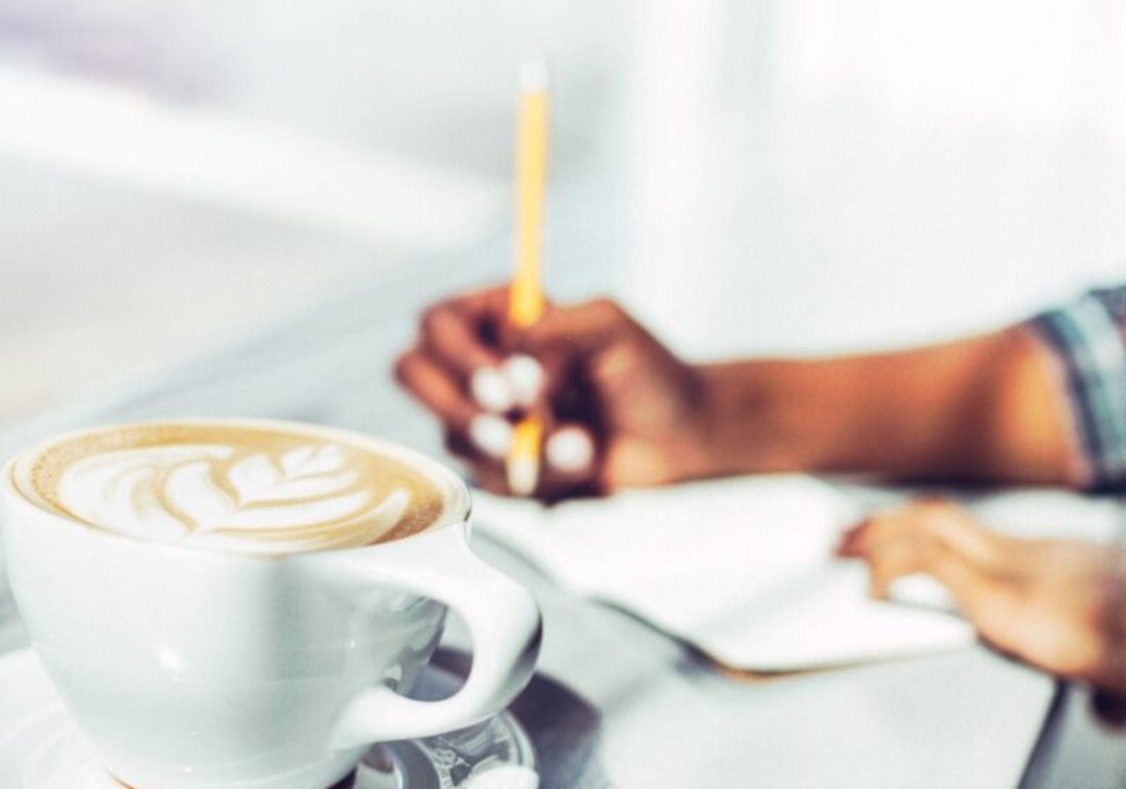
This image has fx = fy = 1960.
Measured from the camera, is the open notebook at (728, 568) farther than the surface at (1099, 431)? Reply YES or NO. NO
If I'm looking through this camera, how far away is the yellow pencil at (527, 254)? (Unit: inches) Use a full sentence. Seen from the camera, the yellow pencil at (527, 254) lies at a depth of 28.8 in.
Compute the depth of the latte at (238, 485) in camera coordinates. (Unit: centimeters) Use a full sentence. The distance between the lens and the latte at (238, 485) is 50.3 cm.
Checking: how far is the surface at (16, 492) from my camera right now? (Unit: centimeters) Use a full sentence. The surface at (16, 492) lies at roughly 47.6 cm from the camera.
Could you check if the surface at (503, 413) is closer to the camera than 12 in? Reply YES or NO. NO
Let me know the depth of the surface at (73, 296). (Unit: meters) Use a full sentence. Looking through the camera, the surface at (73, 296) is about 0.753 m away.
